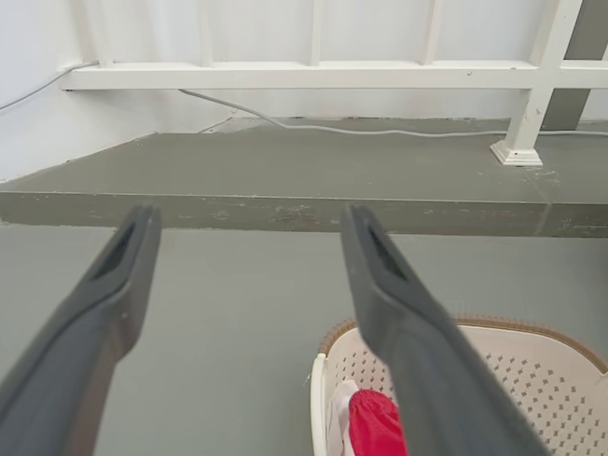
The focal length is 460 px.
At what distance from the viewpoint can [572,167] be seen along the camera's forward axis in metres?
0.920

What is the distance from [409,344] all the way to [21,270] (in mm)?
827

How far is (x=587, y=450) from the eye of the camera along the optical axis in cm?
49.1

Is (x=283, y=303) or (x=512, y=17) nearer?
(x=283, y=303)

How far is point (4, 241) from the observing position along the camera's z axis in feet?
2.574

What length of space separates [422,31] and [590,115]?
1.596ft

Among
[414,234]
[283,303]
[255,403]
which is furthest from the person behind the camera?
[414,234]

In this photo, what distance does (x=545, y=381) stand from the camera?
53.4 cm

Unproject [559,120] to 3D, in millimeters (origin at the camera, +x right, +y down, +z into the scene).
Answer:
(560, -240, 1079)

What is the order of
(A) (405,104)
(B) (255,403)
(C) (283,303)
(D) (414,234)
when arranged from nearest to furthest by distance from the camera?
(B) (255,403) → (C) (283,303) → (D) (414,234) → (A) (405,104)

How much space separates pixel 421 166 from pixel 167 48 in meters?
0.559

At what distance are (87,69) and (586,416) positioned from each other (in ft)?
2.844

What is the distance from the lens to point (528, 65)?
825mm

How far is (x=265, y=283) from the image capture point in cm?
74.6

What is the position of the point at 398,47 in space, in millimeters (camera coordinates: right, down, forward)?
(176, -340, 865)

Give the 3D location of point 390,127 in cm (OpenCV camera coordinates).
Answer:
(19.1, -22.8, 105.0)

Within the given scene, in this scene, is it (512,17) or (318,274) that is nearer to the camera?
(318,274)

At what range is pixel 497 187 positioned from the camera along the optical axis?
0.858 metres

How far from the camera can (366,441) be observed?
456 mm

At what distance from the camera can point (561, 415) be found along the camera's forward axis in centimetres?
52.4

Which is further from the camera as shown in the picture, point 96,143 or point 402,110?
point 402,110

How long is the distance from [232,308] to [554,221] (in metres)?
0.570

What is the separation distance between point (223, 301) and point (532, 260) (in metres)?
0.516
